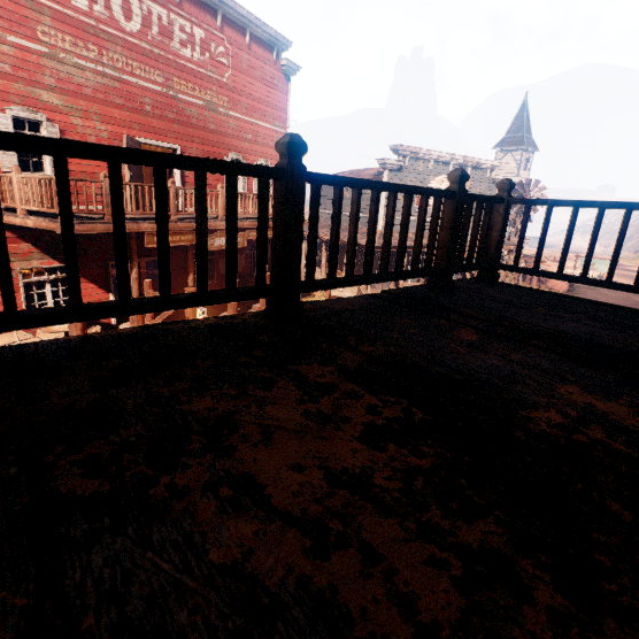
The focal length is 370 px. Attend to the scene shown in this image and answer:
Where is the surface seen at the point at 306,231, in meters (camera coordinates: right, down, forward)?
(-0.88, -5.77, 23.76)

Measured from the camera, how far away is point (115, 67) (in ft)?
35.6

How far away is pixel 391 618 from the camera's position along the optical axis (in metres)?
0.72

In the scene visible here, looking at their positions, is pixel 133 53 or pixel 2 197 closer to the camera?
pixel 2 197

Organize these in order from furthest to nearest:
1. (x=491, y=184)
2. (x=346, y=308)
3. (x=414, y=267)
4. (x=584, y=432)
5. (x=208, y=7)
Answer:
(x=491, y=184) → (x=208, y=7) → (x=414, y=267) → (x=346, y=308) → (x=584, y=432)

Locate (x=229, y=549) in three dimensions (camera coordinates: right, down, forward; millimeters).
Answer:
(-199, 503, 822)

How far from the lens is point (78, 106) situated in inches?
403

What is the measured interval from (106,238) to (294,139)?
12.0 meters

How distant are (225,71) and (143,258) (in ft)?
27.6

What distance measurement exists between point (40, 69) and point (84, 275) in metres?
5.62

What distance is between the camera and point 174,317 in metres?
14.1

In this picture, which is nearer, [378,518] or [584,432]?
[378,518]

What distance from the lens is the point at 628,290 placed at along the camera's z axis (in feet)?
10.9

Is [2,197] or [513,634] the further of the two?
[2,197]

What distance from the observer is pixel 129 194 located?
36.0 feet

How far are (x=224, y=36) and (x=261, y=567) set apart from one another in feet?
59.4

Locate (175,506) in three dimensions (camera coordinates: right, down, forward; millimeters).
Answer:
(-357, 460, 919)

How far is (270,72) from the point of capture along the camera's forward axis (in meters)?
16.7

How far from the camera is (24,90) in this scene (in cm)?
908

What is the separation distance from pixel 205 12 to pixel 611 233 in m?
85.7

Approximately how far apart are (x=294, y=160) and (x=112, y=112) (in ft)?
40.2

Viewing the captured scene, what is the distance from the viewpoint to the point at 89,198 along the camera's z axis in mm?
11054

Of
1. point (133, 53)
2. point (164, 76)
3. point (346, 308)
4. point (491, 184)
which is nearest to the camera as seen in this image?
point (346, 308)
